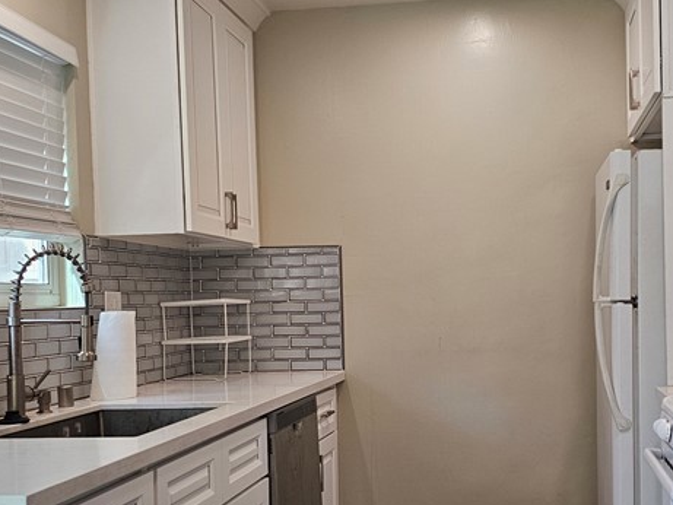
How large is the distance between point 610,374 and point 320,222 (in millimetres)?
1530

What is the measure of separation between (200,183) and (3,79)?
0.76m

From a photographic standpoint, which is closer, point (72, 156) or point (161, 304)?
point (72, 156)

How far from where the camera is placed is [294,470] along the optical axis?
299cm

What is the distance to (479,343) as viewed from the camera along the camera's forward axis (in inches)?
147

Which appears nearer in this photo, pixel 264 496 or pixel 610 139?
pixel 264 496

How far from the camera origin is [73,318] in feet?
9.78

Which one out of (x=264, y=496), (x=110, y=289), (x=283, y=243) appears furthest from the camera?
(x=283, y=243)

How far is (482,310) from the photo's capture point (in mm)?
3747

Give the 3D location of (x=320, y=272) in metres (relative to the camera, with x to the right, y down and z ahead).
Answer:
(-0.07, 0.09, 3.92)

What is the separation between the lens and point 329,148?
3.94 meters

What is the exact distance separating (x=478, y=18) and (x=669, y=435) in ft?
7.26

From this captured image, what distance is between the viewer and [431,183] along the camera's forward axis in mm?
3828

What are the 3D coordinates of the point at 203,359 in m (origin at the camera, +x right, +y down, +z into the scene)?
(-0.59, 0.49, 3.99)

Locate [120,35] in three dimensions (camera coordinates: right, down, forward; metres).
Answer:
(-0.74, -0.74, 3.17)

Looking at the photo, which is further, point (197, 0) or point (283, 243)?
point (283, 243)

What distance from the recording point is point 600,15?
3.69 metres

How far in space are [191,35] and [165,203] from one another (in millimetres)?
628

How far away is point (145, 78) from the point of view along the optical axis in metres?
3.15

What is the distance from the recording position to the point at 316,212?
3.95 meters

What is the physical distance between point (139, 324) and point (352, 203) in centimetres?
107

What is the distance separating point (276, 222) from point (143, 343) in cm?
86

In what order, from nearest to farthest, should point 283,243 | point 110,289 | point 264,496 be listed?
point 264,496, point 110,289, point 283,243
